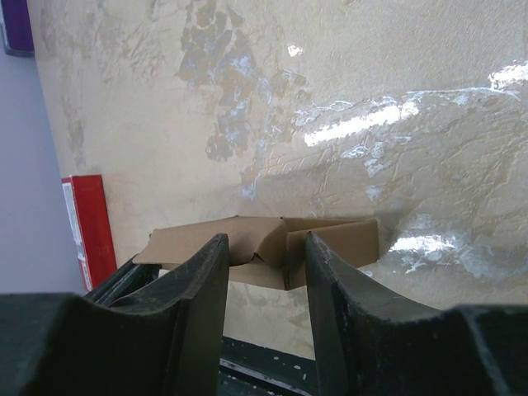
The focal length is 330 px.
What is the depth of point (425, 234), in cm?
18.0
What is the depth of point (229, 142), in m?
0.280
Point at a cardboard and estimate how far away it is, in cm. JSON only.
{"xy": [265, 243], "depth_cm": 14.1}
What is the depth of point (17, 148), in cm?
64.2
